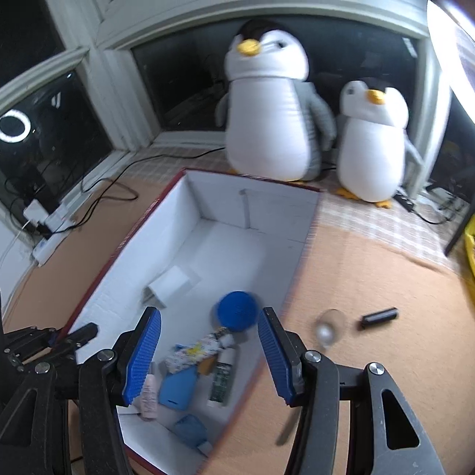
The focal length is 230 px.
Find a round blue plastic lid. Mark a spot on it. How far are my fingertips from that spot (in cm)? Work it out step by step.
Where the fingertips would meet: pixel (210, 315), depth ≈ 12.9 cm
Round blue plastic lid: pixel (239, 307), depth ≈ 26.2 cm
Ahead = object depth - fingertip depth = 26.2 - 12.9 = 13.3 cm
Right of the fingertips ≈ 3.5 cm
Down from the fingertips ≈ 2.8 cm
Straight-line distance = √(ahead² + right² + down²) = √(13.3² + 3.5² + 2.8²) = 14.0 cm
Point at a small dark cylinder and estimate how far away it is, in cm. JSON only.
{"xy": [385, 315], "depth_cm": 20.4}
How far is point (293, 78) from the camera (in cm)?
23.7
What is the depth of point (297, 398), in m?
0.060
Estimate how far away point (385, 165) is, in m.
0.245
